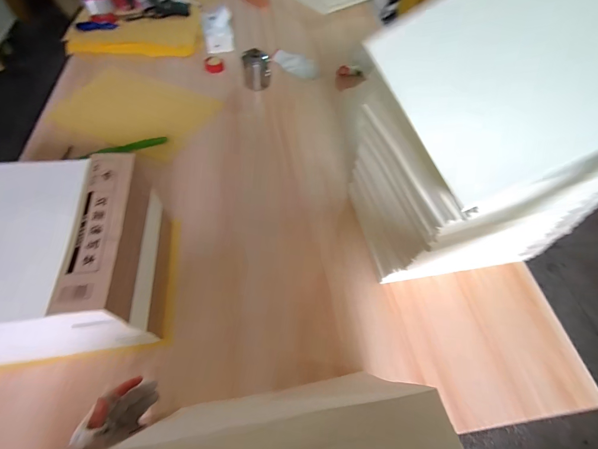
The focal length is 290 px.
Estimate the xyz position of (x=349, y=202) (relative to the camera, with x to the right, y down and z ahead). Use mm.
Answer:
(130, -56, 735)

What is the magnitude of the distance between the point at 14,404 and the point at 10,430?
1.40 inches

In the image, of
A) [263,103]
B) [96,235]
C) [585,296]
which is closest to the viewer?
[96,235]

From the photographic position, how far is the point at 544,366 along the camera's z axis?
56.1 cm

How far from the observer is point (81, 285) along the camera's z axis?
1.180ft

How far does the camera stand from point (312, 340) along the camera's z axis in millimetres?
558

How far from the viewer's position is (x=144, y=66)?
3.190 ft

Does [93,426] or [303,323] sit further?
[303,323]

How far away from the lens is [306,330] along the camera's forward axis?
56.6 centimetres

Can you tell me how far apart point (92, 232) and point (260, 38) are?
3.475ft

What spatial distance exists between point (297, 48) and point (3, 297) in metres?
1.182

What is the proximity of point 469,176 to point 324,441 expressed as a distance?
0.603 m

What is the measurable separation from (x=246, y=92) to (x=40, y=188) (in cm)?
60.6

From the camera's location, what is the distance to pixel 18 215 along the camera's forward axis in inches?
24.25

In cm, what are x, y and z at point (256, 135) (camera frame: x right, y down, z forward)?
(-12.4, -26.1, 84.4)

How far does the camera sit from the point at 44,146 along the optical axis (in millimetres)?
736

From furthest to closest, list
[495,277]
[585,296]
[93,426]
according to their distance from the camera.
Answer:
[585,296] > [495,277] > [93,426]

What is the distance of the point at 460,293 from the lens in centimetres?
63.6

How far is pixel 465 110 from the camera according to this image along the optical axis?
628mm

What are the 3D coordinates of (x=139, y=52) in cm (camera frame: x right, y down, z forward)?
(-57.3, -61.7, 103.0)

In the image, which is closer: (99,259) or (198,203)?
(99,259)

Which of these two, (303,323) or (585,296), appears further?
(585,296)

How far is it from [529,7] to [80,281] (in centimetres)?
81.8
